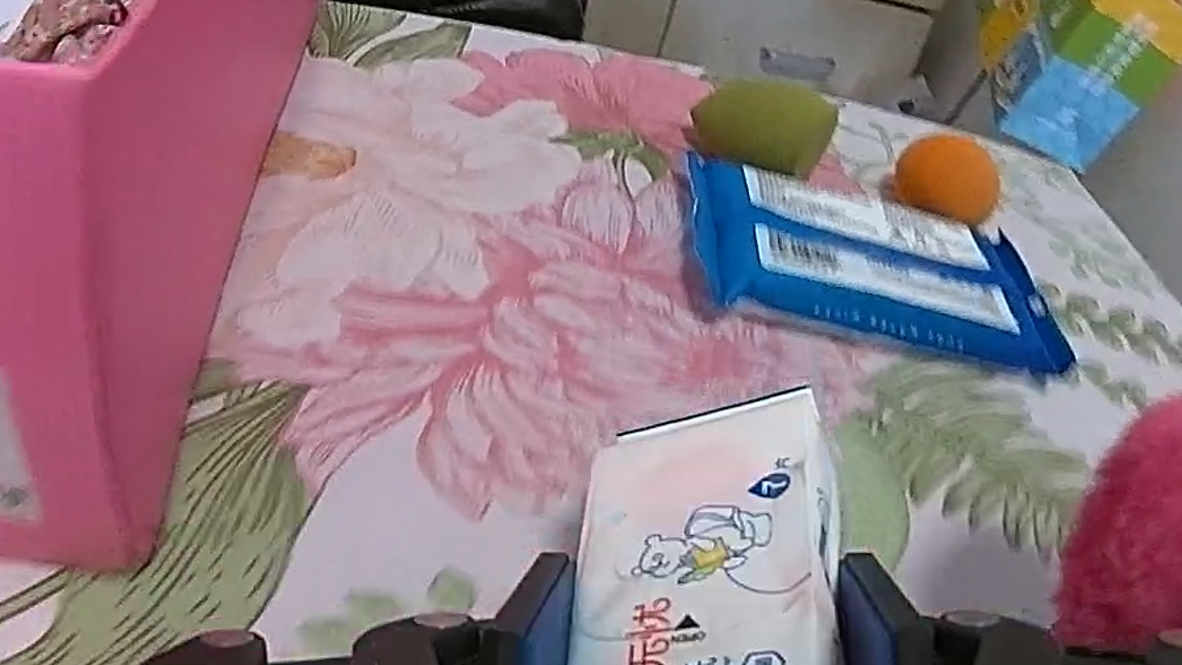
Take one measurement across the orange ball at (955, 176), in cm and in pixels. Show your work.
Actual span ≈ 4.2 cm
Opposite edges: (898, 159), (1000, 191)
Apparent span = √((1000 − 898)² + (191 − 159)²) = 107 px
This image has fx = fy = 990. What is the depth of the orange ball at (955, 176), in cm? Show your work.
Distance from the camera = focal length × actual span / apparent span = 990 × 4.2 / 107 = 38.9 cm
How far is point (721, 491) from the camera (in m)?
0.158
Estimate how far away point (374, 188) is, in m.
0.291
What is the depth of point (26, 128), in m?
0.102
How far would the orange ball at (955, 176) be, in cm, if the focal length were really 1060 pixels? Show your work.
Distance from the camera = focal length × actual span / apparent span = 1060 × 4.2 / 107 = 41.6 cm
